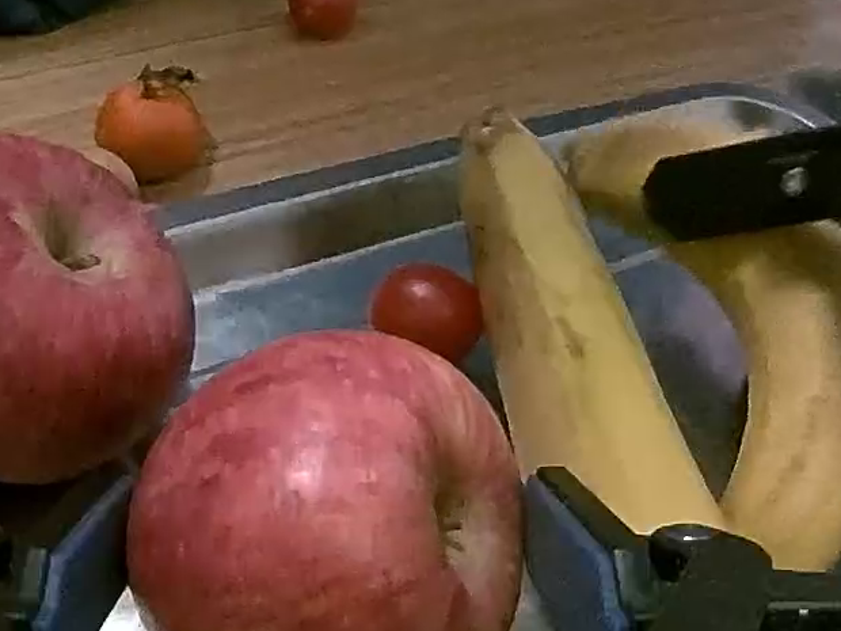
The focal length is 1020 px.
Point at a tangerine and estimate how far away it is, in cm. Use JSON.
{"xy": [155, 130], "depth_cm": 27.1}
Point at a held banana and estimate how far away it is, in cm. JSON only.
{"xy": [810, 395], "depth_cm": 17.2}
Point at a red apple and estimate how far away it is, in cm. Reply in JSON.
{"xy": [308, 504], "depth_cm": 12.1}
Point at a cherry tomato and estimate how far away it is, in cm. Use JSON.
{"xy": [426, 310], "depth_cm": 22.2}
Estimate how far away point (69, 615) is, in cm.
10.7
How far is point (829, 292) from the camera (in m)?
0.178
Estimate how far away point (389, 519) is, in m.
0.122
